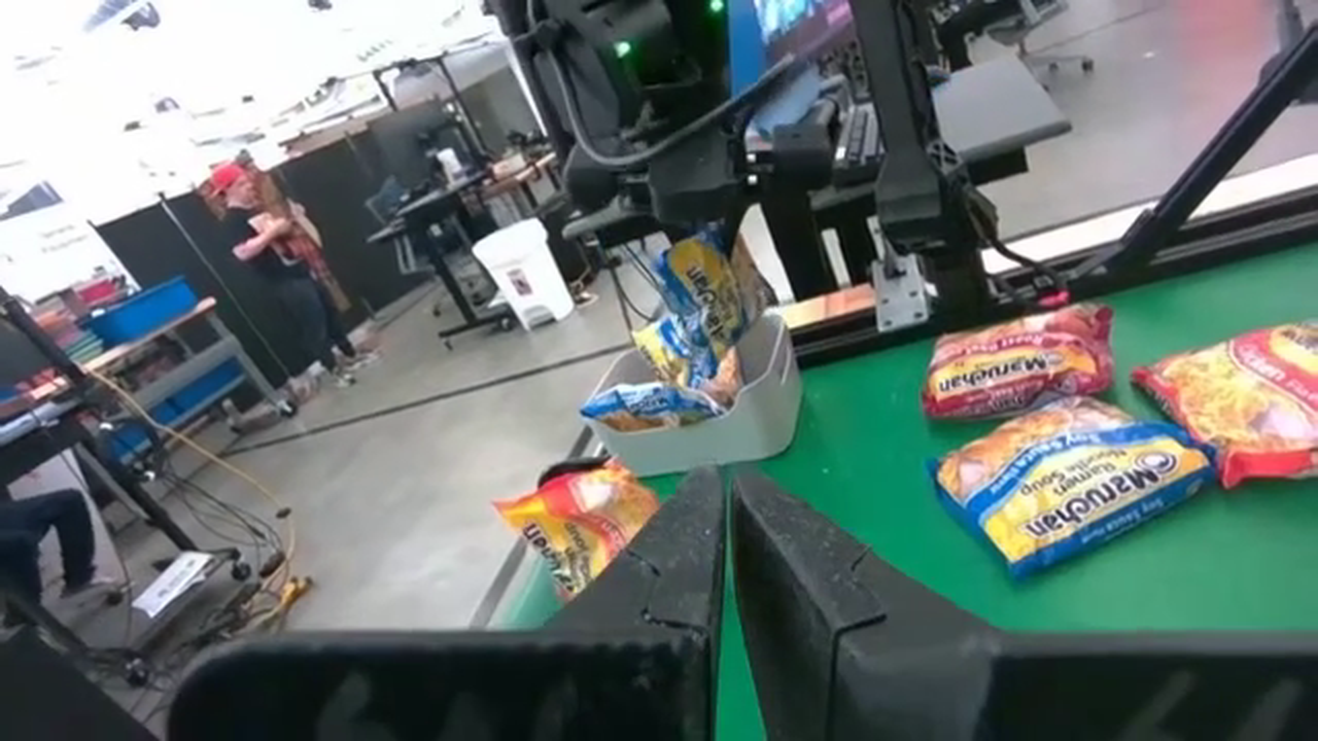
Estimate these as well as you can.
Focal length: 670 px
how long is the white bin near (515,256)
No need to be exact.
62cm

Could you figure out which of the blue-marked packet near (1078,472) and the grey bin near (744,435) is farther away?
The grey bin

For my lab report, what is the width of the blue-marked packet near (1078,472)? No need to be exact.
14cm

Could you tell me whether the white bin near (515,256) would fit into a gap 52cm wide? (Y/N)
Y

What depth would a depth sensor at the camera report for the red-and-yellow packet near (579,517)? No need to be exact.
46cm

Give me the depth of the white bin near (515,256). No need to be exact.
401cm

